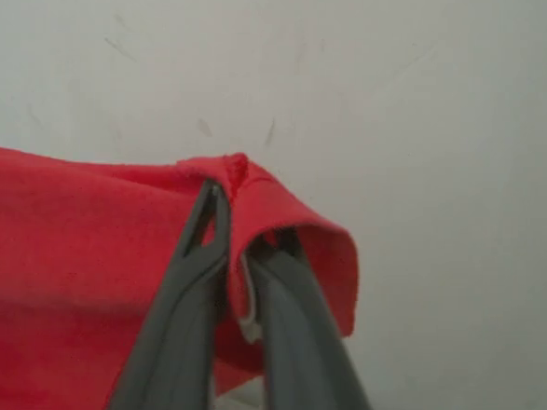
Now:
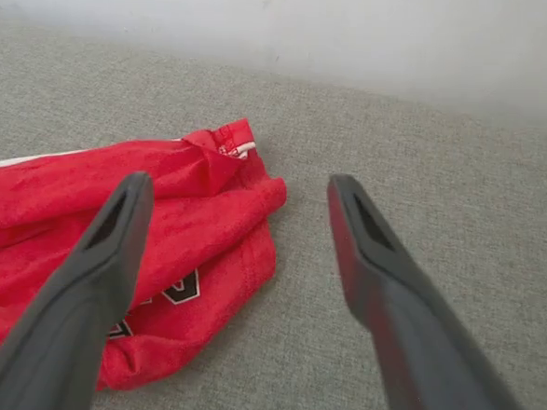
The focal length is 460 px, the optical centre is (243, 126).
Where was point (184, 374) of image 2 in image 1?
out of view
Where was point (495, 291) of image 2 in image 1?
out of view
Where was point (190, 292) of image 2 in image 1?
out of view
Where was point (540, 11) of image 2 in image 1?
[486, 352]
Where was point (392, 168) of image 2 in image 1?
out of view
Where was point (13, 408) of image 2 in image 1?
on the gripper
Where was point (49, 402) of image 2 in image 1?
on the gripper
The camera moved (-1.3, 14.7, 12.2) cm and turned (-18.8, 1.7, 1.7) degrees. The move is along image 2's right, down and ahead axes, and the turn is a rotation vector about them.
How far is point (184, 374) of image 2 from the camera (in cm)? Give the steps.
Same point in image 1: out of view, so can't triangulate
Depth ≈ 19.8 cm
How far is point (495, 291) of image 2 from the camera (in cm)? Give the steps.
Same point in image 1: out of view, so can't triangulate
Depth ≈ 23.0 cm
